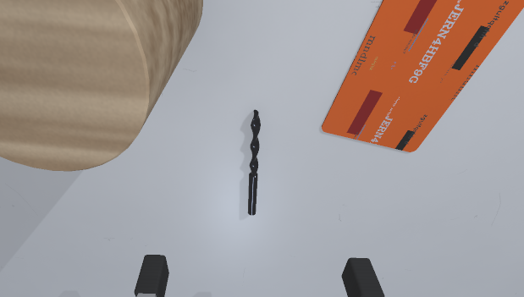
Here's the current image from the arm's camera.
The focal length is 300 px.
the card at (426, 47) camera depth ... 6 in
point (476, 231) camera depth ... 8 in
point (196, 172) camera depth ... 7 in
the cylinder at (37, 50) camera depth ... 2 in
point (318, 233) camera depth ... 8 in
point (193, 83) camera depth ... 6 in
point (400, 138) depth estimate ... 7 in
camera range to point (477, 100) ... 6 in
